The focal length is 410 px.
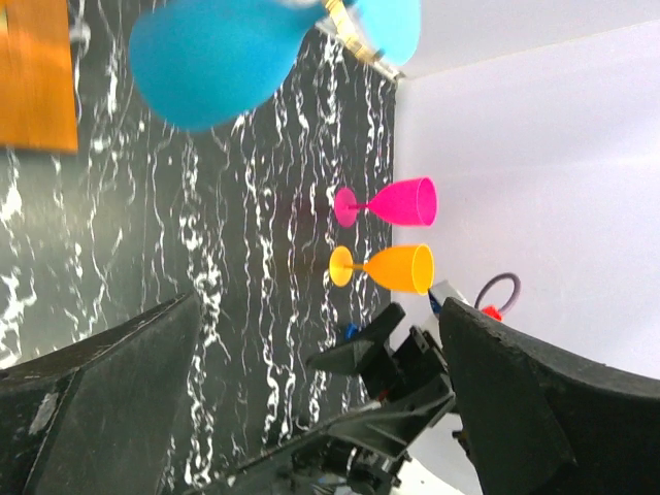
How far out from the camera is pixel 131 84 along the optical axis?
17.36 inches

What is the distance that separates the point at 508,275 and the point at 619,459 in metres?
0.820

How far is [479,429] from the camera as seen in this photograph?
0.107 meters

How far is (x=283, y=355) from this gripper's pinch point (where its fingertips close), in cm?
51.6

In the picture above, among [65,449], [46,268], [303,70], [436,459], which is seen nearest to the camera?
[65,449]

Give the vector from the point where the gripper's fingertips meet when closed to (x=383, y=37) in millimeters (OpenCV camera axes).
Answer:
(30, -118, 38)

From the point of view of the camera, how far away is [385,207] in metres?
0.691

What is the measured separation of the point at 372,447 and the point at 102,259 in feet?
1.087

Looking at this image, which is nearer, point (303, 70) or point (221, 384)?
point (221, 384)

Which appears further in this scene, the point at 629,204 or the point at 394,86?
the point at 394,86

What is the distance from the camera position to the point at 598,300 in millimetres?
711

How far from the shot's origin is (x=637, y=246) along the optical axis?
0.678m

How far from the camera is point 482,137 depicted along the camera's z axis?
85.8cm

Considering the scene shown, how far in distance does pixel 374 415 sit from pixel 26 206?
37.2 centimetres

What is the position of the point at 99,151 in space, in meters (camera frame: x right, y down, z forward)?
(-0.232, -0.103, 0.415)

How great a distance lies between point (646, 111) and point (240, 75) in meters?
0.762

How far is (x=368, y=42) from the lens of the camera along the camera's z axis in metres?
0.185

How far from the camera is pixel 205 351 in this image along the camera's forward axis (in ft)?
1.714

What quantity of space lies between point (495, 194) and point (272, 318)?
0.531m

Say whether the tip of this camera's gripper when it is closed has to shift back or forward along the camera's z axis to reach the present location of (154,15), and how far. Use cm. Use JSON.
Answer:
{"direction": "forward", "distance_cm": 9.4}

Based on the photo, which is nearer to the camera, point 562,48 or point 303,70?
point 303,70

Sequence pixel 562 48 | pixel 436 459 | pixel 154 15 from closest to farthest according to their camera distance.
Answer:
pixel 154 15 → pixel 562 48 → pixel 436 459

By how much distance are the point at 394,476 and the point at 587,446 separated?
0.643 metres

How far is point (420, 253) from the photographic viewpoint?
0.659 m

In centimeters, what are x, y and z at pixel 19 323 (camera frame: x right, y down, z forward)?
(-27.5, 6.6, 36.1)

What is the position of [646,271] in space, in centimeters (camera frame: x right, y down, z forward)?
(54.4, 3.6, 67.0)

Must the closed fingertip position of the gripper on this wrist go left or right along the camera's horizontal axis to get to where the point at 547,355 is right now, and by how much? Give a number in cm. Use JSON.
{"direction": "right", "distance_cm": 5.1}
